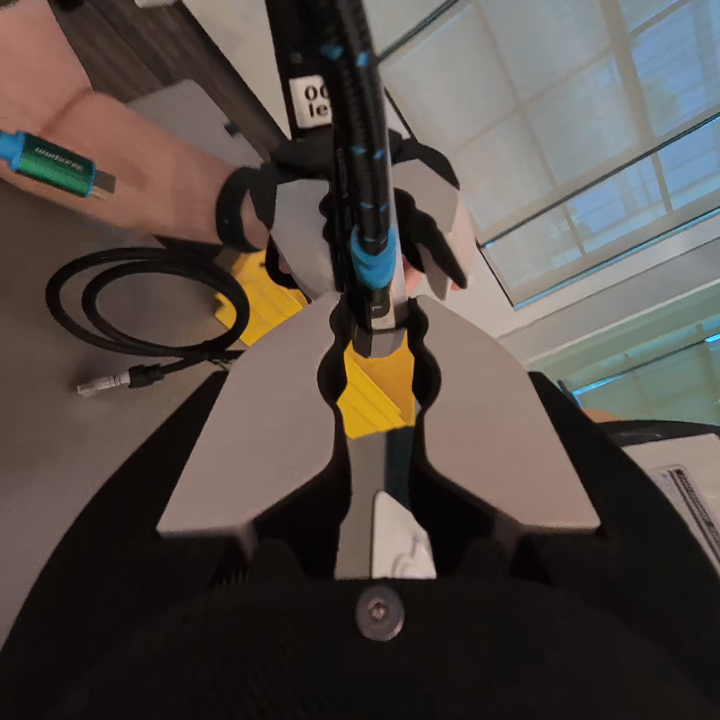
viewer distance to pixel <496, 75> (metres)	2.45
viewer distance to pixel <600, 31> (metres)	2.25
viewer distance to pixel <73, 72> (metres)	0.31
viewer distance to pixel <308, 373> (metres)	0.10
